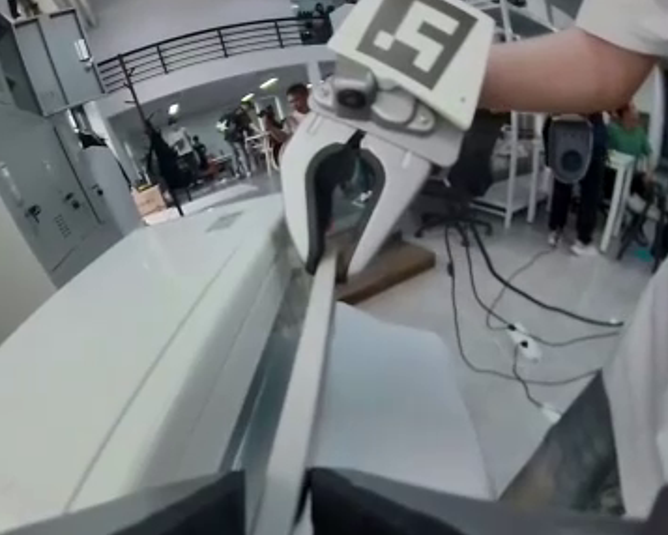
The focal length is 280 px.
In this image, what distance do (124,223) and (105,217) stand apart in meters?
0.229

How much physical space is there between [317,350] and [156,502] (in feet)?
0.315

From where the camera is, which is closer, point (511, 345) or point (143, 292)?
point (143, 292)

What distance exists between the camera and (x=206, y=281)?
0.507 feet

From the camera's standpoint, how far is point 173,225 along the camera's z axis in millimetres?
300

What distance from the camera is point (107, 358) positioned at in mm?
102

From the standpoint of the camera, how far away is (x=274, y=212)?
0.252 metres

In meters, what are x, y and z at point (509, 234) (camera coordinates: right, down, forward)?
(1.494, -0.322, 2.370)

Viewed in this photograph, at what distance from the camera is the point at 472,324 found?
58.35 inches

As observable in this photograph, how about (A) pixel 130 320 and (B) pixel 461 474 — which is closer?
(A) pixel 130 320

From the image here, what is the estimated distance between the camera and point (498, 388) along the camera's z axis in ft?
3.665

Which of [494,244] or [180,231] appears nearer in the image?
[180,231]

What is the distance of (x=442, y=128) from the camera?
18.0cm

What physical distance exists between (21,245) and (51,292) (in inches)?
4.59

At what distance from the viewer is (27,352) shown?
0.118 m

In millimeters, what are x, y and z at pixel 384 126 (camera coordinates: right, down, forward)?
(34, -91, 184)

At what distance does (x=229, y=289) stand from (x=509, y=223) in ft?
9.461

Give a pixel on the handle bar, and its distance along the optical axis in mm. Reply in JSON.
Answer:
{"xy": [298, 384], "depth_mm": 117}
